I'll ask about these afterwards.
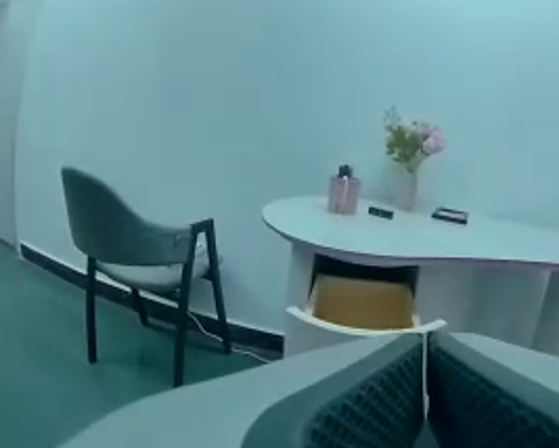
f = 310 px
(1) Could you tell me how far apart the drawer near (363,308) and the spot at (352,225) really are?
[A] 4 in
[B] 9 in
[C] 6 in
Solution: B
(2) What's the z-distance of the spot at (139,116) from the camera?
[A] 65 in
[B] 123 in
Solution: A
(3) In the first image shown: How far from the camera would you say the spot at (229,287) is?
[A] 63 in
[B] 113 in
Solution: A
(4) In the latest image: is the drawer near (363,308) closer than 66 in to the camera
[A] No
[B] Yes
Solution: B
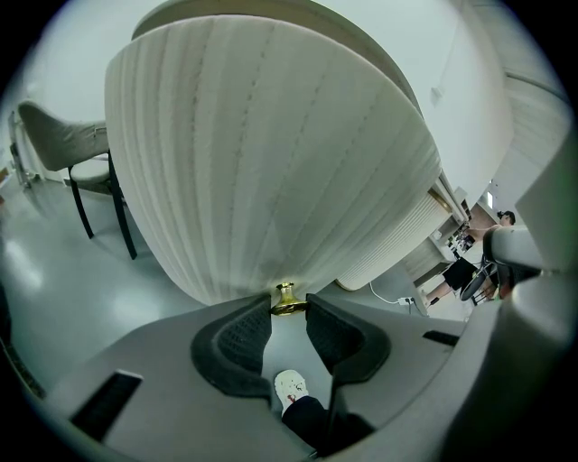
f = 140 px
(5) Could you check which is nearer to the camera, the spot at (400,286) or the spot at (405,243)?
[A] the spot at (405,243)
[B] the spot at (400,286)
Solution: A
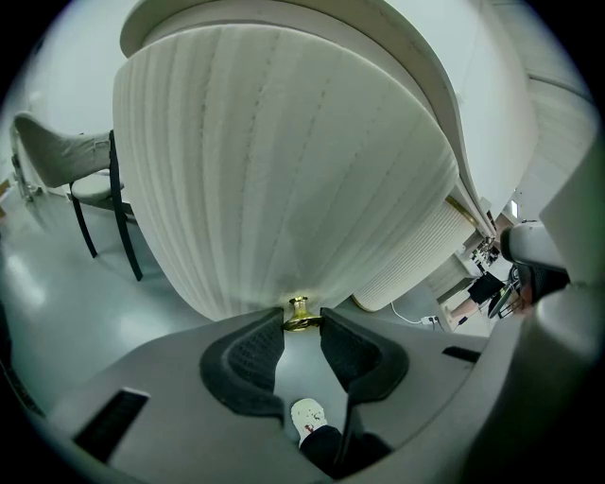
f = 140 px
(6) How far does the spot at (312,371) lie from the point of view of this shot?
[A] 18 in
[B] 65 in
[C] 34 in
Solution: A
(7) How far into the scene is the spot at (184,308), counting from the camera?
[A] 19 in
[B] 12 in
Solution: A
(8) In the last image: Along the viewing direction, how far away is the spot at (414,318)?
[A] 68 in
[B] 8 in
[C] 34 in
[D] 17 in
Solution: C
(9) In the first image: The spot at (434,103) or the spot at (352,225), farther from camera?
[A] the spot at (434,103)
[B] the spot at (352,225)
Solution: A
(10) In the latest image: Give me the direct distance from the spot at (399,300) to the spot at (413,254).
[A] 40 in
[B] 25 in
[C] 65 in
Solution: B
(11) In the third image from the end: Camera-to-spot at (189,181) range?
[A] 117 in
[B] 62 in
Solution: B
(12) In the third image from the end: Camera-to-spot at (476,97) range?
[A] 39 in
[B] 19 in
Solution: A
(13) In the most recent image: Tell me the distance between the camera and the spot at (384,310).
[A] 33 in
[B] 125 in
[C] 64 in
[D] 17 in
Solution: A
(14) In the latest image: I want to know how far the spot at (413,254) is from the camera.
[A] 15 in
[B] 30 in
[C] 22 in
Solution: C
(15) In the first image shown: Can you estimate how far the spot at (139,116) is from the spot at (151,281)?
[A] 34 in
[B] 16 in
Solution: A
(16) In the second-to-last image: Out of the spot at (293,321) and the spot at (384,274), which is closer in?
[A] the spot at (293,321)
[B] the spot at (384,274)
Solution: A
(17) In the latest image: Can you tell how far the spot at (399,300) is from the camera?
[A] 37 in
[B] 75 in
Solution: A
